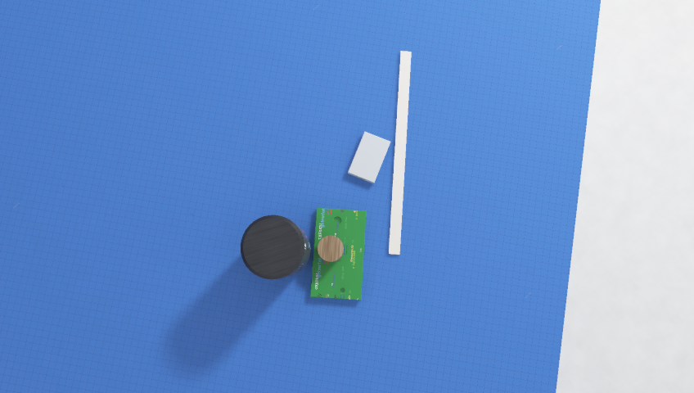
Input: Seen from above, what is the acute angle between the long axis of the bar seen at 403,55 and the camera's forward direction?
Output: 3 deg
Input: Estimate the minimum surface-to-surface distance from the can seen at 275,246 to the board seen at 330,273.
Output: 0.4 cm
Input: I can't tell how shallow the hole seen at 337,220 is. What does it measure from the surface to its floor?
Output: 0.3 cm
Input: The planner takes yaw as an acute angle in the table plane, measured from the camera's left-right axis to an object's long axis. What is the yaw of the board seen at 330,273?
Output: 86 deg
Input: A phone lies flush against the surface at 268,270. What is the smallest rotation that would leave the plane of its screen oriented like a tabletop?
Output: 0 deg
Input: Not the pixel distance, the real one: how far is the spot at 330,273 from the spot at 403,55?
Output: 32.3 cm
